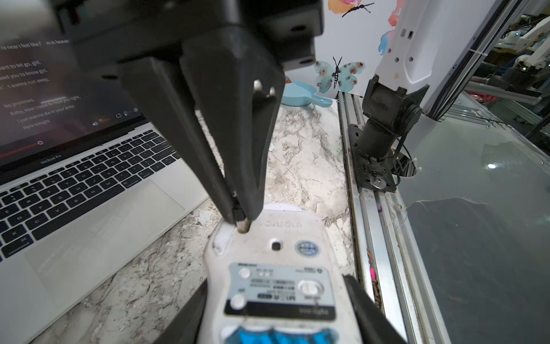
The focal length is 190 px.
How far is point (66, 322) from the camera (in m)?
0.179
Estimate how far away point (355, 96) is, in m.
0.639
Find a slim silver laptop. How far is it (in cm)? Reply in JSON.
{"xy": [89, 193], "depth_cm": 26.4}
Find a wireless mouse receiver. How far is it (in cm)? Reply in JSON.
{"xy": [239, 215], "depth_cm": 9.5}
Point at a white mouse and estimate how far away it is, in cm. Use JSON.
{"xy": [273, 238], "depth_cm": 9.1}
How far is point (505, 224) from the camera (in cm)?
34.1
